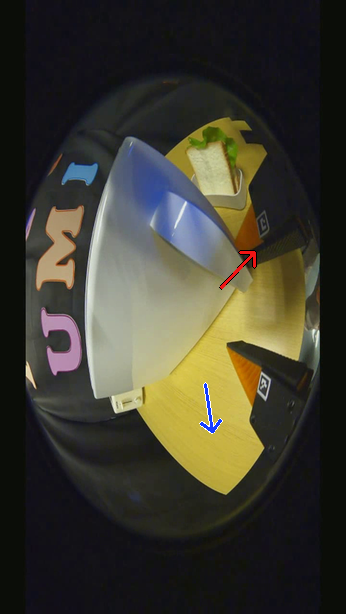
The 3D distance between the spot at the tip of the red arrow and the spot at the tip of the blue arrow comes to 0.323 meters.
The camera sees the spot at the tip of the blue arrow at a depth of 0.227 meters.
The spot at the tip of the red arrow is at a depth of 0.092 meters.
